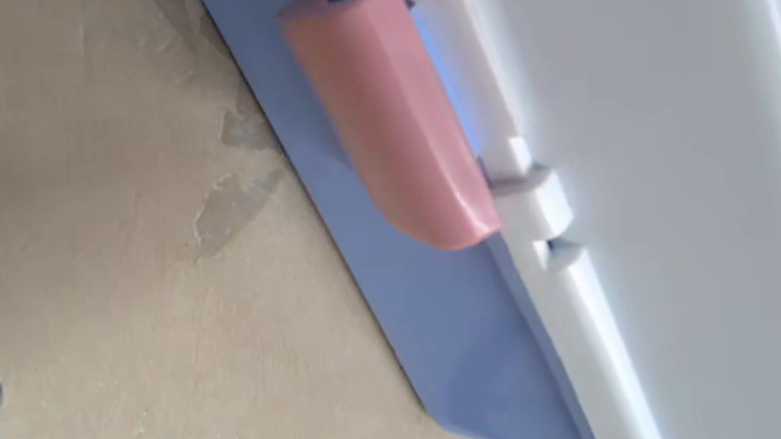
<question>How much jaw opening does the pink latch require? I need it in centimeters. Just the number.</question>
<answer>2.3</answer>
